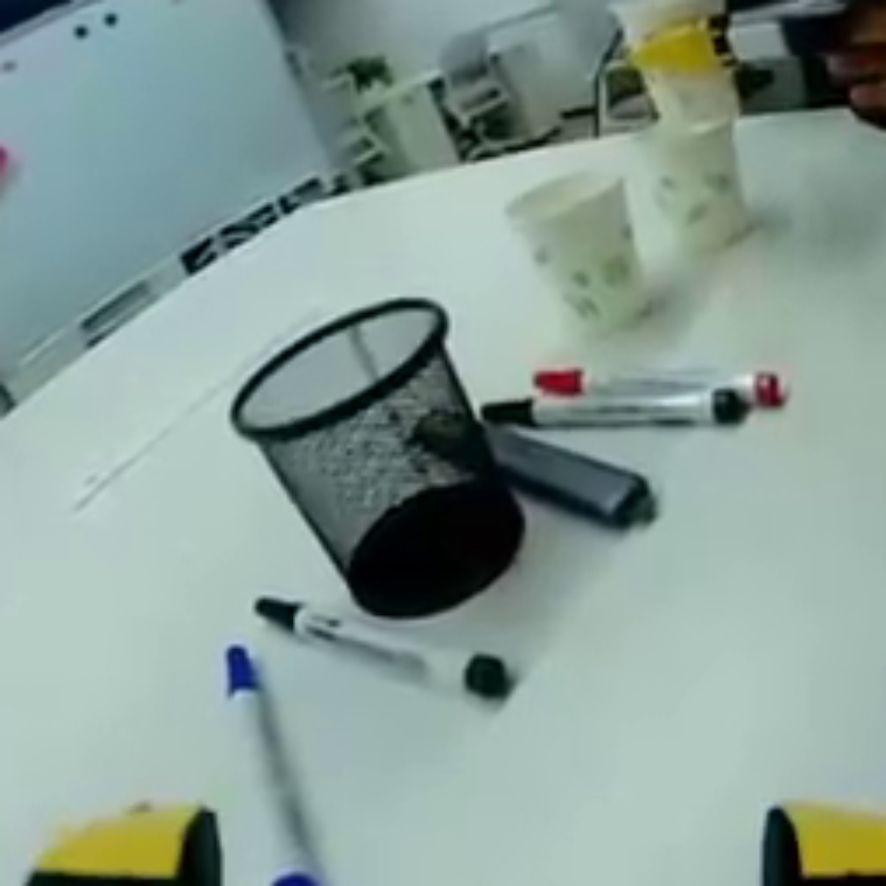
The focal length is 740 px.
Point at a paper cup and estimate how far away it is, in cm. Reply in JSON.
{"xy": [576, 222], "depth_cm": 38.2}
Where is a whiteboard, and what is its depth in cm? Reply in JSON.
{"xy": [148, 113], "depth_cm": 124.8}
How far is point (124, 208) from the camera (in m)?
1.26
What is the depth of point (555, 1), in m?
4.32
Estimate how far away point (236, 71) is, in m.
1.35
